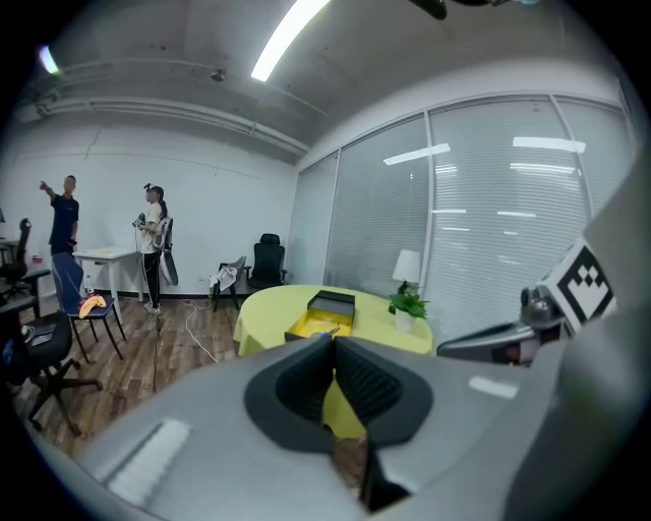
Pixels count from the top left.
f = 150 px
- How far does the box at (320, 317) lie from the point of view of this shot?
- Somewhere near 65.0 centimetres.
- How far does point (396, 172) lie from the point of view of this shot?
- Somewhere near 115.0 centimetres.
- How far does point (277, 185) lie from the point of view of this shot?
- Somewhere near 256.5 centimetres.
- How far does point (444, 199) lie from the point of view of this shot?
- Somewhere near 86.6 centimetres.
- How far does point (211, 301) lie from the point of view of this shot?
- Somewhere near 205.7 centimetres.
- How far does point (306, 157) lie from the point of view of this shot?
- Somewhere near 235.7 centimetres.
